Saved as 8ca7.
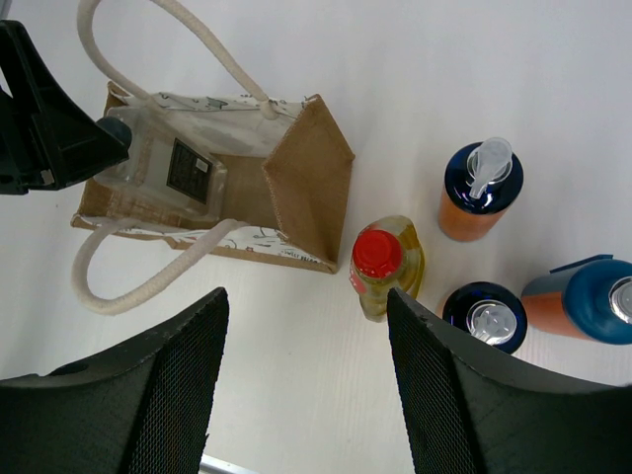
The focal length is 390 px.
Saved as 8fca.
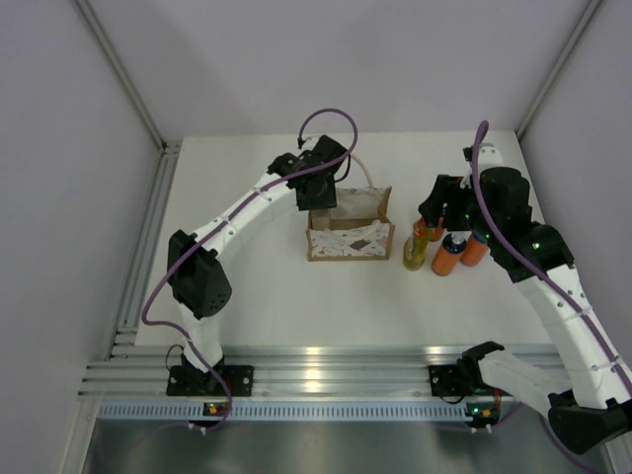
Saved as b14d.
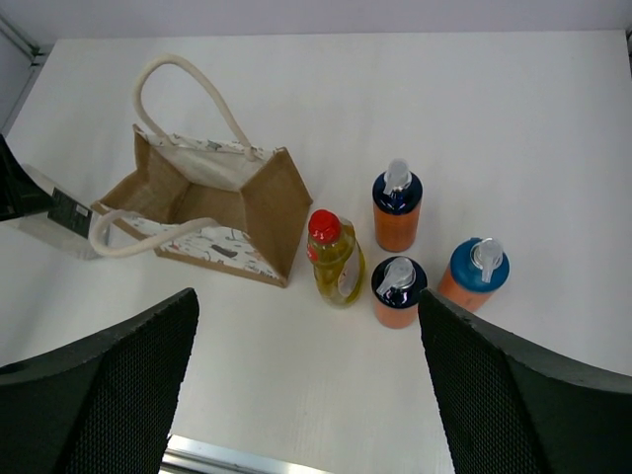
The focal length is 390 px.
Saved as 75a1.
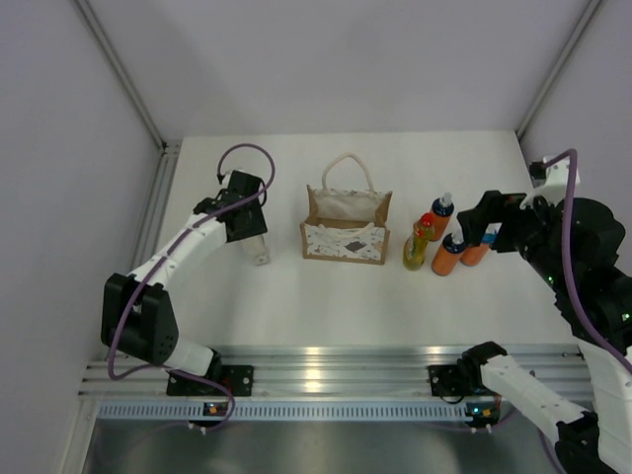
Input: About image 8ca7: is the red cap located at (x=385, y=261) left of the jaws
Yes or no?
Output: no
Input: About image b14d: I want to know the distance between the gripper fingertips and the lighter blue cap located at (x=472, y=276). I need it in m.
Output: 0.272
